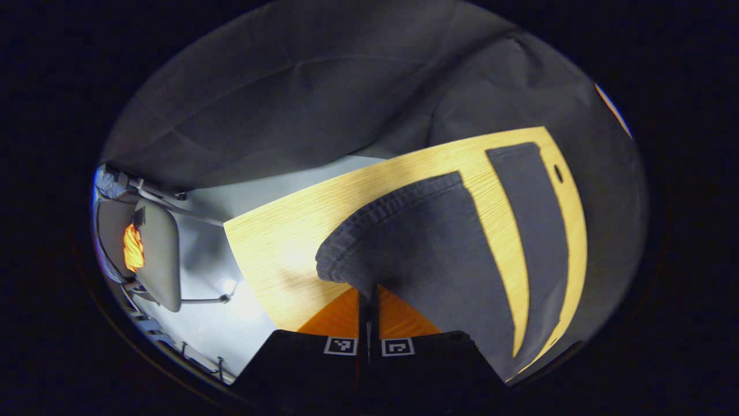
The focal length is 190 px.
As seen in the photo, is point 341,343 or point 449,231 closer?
point 341,343

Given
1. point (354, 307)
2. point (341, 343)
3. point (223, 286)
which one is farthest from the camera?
point (223, 286)

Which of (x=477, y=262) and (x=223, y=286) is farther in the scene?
(x=223, y=286)

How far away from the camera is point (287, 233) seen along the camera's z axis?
16.3cm

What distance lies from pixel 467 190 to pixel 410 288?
141mm

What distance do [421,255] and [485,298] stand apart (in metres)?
0.12

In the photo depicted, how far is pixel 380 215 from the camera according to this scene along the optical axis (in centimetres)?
17.1

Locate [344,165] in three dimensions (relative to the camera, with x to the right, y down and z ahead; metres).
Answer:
(-0.117, -0.262, 0.887)

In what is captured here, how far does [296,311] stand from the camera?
0.16 metres

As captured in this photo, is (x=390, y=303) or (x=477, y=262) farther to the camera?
(x=477, y=262)

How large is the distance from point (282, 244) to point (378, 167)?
0.13m

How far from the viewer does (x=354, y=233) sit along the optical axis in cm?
16.4

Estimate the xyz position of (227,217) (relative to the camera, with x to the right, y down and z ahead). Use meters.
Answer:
(-0.792, 0.036, 0.815)

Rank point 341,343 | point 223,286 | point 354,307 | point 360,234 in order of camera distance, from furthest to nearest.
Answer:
1. point 223,286
2. point 360,234
3. point 354,307
4. point 341,343

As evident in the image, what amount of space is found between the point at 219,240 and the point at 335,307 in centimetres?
104.4

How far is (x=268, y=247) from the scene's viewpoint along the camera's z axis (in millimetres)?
159

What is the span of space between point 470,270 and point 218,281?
3.985ft

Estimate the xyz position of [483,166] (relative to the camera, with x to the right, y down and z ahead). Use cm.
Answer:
(15.5, -7.0, 20.7)

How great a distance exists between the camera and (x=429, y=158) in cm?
19.4

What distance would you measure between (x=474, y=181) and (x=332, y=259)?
0.634ft

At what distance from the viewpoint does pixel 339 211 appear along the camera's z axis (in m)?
0.17

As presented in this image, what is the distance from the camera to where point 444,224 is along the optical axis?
0.602 ft

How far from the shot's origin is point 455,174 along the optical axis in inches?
7.63
